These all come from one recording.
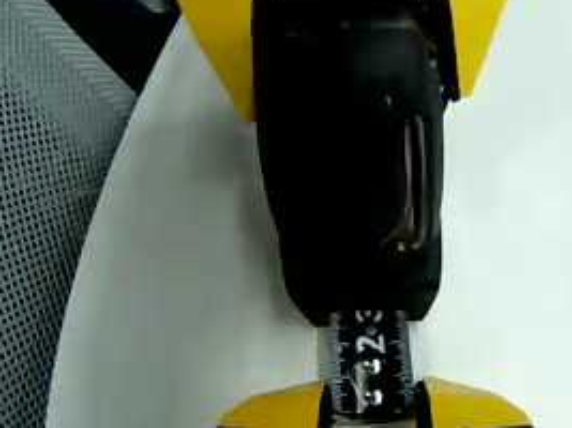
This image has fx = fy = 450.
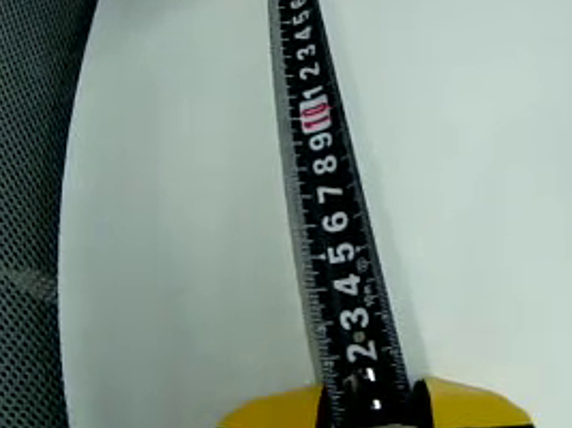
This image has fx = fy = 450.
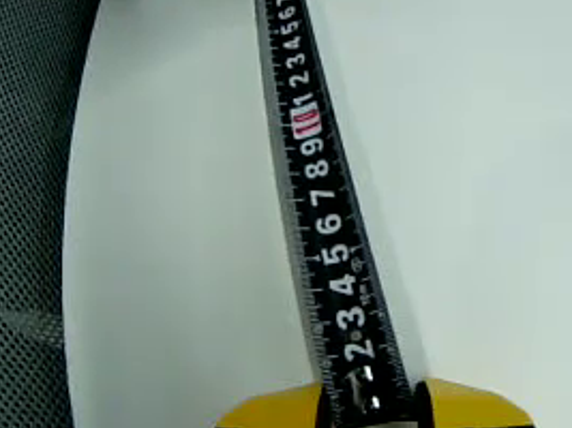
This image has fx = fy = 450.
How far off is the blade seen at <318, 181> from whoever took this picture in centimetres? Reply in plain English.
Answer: In camera coordinates, the blade seen at <318, 181> has a depth of 15.4 cm.
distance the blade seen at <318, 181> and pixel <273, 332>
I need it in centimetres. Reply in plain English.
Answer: From the blade seen at <318, 181> to pixel <273, 332> it is 5.4 cm.
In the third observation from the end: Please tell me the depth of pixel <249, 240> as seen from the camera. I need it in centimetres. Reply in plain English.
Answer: The estimated depth of pixel <249, 240> from the camera is 16.9 cm.
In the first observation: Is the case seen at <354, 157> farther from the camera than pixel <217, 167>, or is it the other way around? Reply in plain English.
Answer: Of the case seen at <354, 157> and pixel <217, 167>, the one with the larger depth is pixel <217, 167>.
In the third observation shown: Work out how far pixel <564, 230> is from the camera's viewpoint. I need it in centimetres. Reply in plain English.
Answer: The camera is separated from pixel <564, 230> by 13.1 cm.
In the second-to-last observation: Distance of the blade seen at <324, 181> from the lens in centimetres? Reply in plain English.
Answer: Looking through the camera, the blade seen at <324, 181> is about 14.9 cm away.
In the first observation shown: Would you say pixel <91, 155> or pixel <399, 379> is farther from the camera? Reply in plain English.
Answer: Between pixel <91, 155> and pixel <399, 379>, the greater distance from the camera belongs to pixel <91, 155>.
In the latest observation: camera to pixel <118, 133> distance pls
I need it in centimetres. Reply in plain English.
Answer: Along the camera's viewing axis, pixel <118, 133> is 20.1 cm out.
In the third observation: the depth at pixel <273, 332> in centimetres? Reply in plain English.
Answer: The range from the camera to pixel <273, 332> is 14.8 cm.
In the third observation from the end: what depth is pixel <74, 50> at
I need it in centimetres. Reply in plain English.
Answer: Seen from the camera, pixel <74, 50> lies at a depth of 21.3 cm.
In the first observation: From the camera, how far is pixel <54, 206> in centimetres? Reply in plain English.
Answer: Pixel <54, 206> lies at roughly 20.6 cm from the camera.
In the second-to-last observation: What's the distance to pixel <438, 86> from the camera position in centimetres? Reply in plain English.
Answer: The depth of pixel <438, 86> is 16.0 cm.
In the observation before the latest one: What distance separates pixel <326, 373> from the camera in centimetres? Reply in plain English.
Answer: The camera is separated from pixel <326, 373> by 12.1 cm.
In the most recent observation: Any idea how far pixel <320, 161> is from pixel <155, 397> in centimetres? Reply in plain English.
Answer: The actual distance between pixel <320, 161> and pixel <155, 397> is close to 10.5 cm.
